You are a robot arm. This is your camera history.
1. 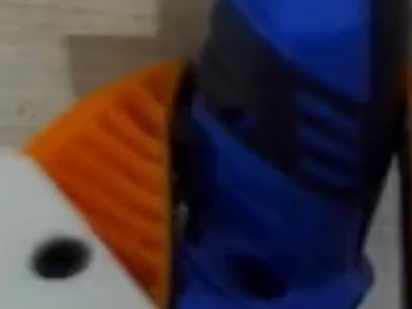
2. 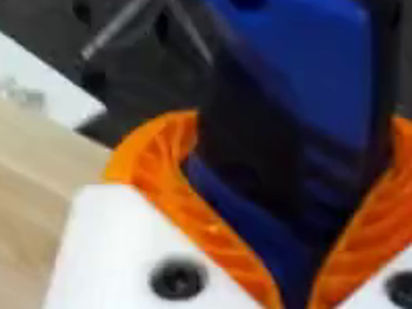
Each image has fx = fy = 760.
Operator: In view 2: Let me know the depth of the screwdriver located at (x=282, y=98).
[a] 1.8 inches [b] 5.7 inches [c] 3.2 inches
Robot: [b] 5.7 inches
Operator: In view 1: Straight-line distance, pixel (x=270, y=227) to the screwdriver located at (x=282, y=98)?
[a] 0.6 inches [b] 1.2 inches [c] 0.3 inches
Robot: [b] 1.2 inches
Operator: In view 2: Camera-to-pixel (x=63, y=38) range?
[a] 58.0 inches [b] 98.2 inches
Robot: [b] 98.2 inches
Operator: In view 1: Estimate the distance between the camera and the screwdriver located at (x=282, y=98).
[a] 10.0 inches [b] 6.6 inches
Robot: [b] 6.6 inches
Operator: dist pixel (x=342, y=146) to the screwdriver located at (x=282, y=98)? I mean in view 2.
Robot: 0.6 inches
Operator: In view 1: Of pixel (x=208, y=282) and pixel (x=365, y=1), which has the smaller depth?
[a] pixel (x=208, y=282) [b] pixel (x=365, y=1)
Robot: [b] pixel (x=365, y=1)
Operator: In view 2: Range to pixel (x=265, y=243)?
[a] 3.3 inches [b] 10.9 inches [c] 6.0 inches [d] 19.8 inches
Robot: [c] 6.0 inches
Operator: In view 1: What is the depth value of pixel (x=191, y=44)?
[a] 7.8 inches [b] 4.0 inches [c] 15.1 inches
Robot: [a] 7.8 inches
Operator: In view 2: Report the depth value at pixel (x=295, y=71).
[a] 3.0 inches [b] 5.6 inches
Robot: [b] 5.6 inches
